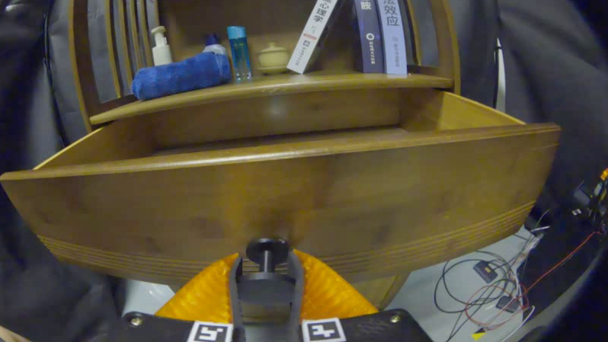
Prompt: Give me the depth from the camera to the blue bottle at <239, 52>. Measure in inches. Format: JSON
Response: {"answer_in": 18.2}

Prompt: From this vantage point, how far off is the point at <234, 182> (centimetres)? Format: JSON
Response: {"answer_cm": 12.4}

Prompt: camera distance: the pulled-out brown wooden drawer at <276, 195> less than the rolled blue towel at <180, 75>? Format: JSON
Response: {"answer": true}

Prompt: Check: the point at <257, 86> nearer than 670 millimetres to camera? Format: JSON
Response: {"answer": true}

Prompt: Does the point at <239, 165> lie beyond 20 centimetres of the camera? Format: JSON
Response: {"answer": false}

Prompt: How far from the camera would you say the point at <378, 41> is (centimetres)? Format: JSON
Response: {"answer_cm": 33.5}

